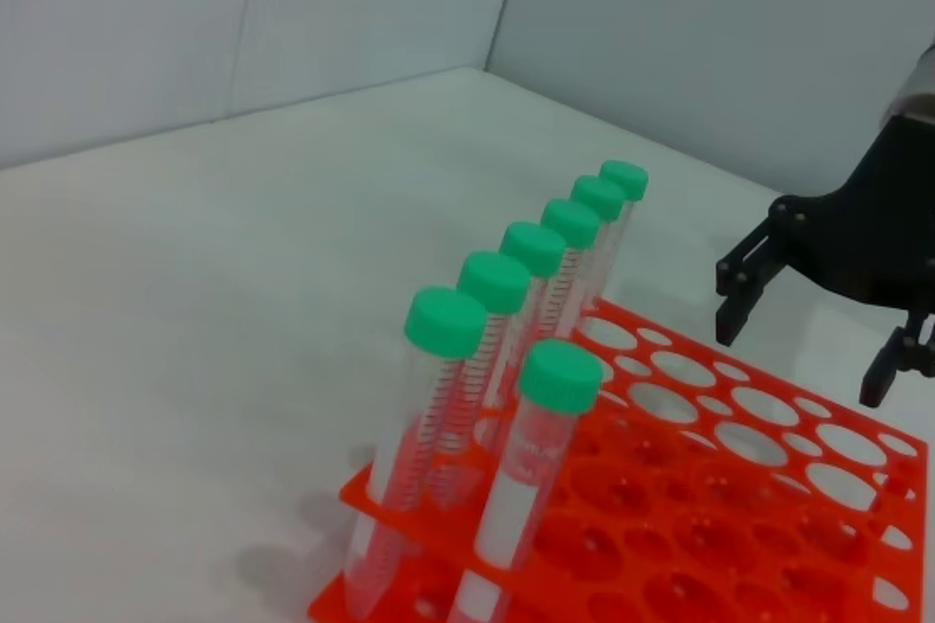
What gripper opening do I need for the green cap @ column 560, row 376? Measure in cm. ~2.0 cm
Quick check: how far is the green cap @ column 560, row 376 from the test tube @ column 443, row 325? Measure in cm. ~3.3 cm
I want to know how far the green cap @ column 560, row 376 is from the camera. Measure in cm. ~25.8 cm
